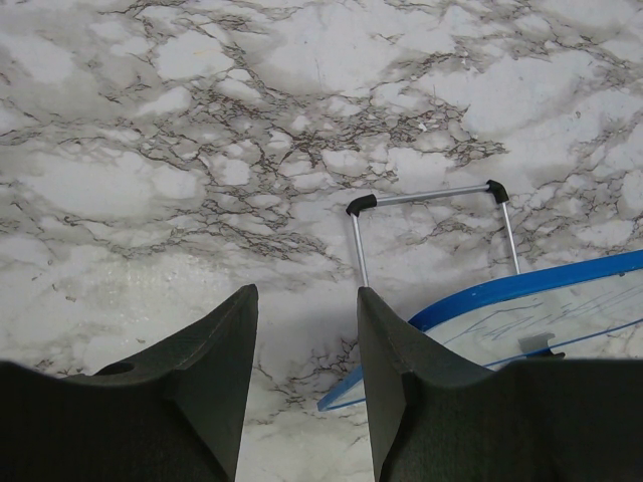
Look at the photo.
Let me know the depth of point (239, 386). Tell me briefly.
That's 11.8 centimeters.
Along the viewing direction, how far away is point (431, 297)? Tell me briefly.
33.0 centimeters.
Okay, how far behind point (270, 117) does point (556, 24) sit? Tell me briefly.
Close to 9.6 centimeters.
